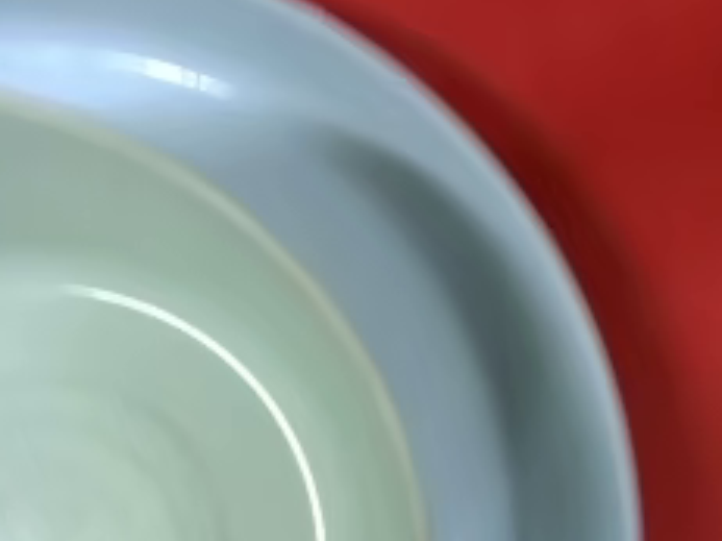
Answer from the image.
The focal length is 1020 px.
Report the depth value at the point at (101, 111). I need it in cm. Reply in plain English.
From the lens, the point at (101, 111) is about 17.3 cm away.
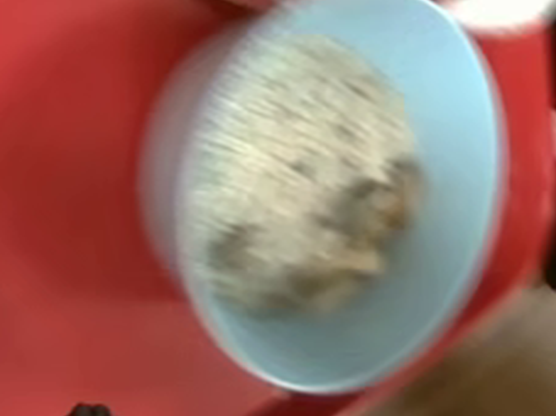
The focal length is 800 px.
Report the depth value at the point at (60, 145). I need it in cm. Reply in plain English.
From the lens, the point at (60, 145) is about 22.3 cm away.
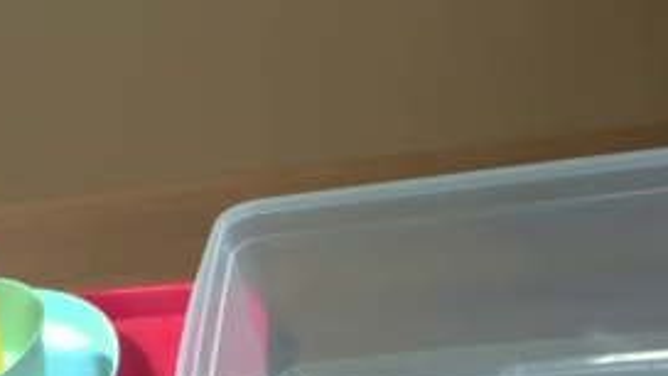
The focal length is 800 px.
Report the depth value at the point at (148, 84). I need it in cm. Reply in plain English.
From the lens, the point at (148, 84) is about 59.8 cm away.
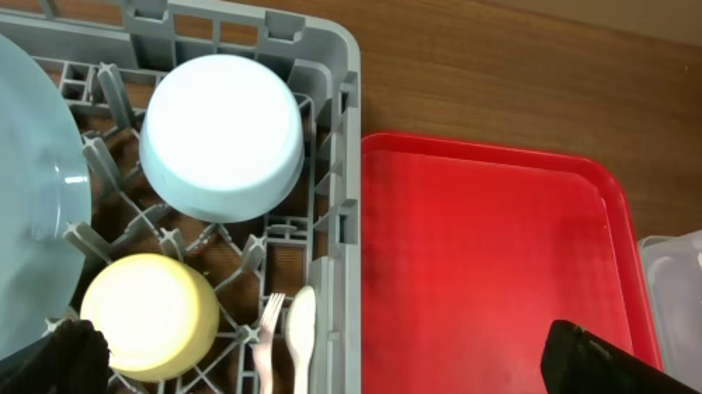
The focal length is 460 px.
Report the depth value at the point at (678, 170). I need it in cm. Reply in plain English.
From the lens, the point at (678, 170) is about 51.9 cm away.
